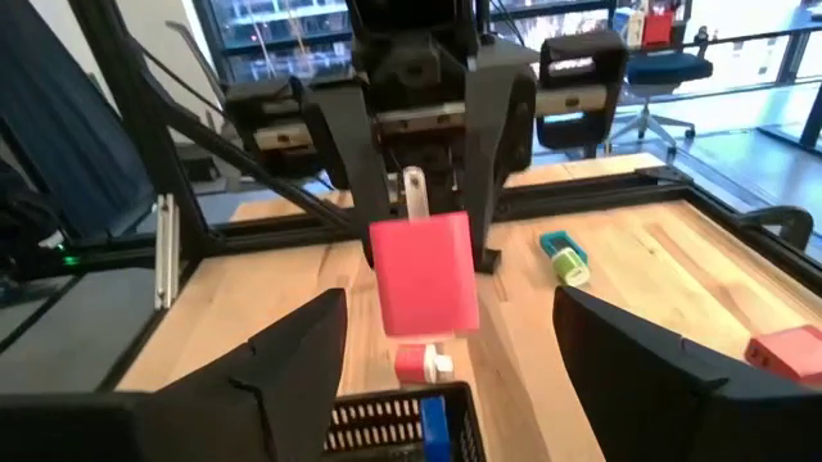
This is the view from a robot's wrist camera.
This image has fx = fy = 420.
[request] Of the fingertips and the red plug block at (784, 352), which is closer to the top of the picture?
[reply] the fingertips
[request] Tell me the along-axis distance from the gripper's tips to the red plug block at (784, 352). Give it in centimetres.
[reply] 18.3
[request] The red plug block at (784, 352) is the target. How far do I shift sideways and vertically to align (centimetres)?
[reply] 28.4 right and 15.4 down
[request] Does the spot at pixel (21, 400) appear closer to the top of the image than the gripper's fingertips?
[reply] no
